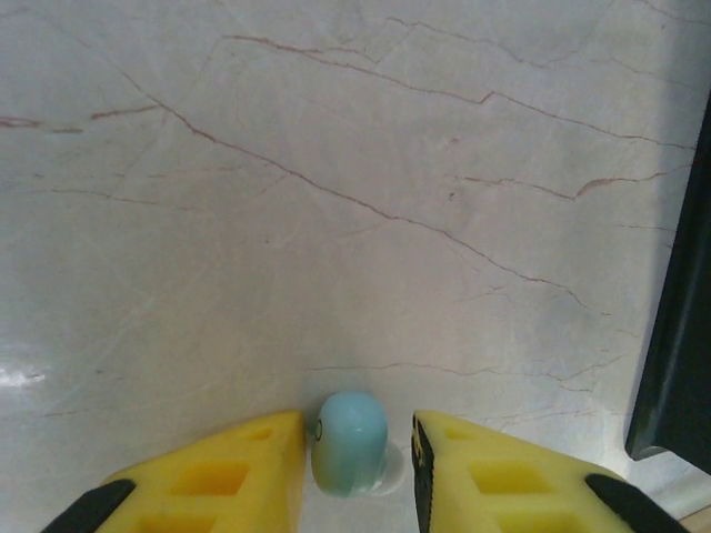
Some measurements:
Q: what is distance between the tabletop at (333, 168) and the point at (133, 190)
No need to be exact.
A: About 3 centimeters
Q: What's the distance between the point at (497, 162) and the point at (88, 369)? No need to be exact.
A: About 9 centimeters
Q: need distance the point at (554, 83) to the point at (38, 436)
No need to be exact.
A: About 12 centimeters
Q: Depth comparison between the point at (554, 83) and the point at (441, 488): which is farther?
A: The point at (554, 83)
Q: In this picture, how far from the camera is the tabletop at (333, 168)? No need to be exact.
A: About 8 centimeters
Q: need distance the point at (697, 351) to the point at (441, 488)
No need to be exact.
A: About 10 centimeters
